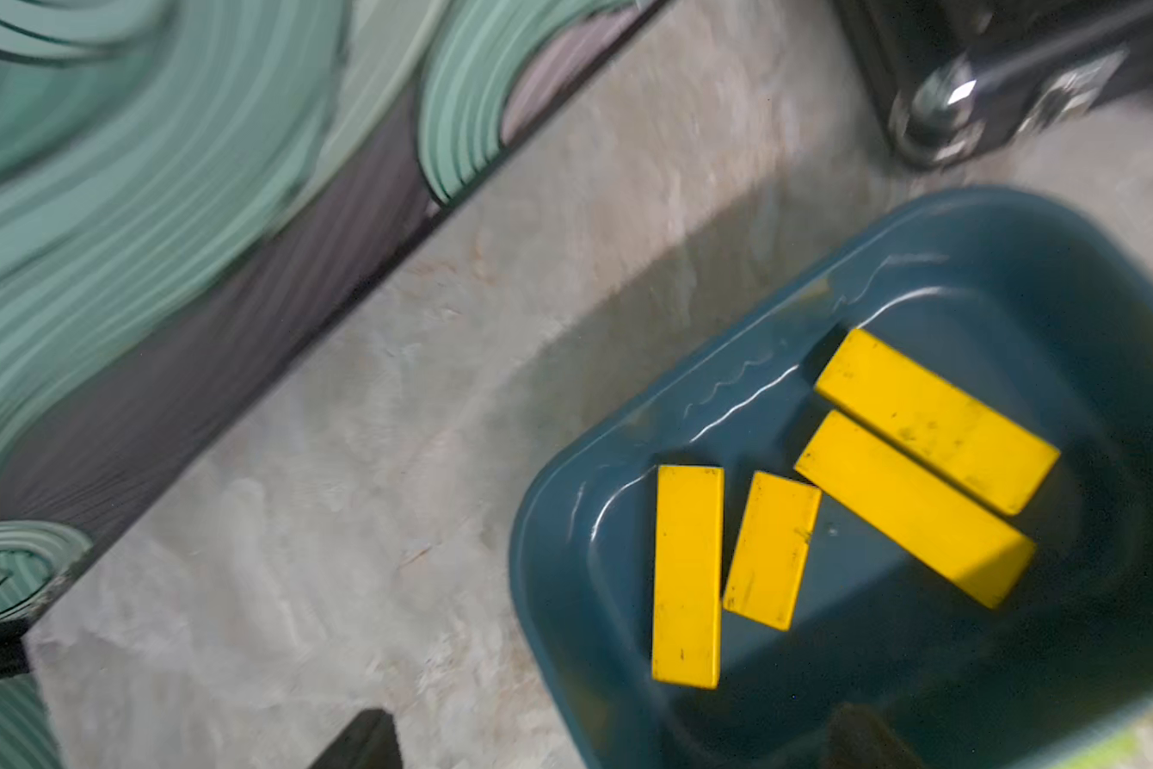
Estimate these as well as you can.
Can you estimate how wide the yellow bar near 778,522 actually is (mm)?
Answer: approx. 29 millimeters
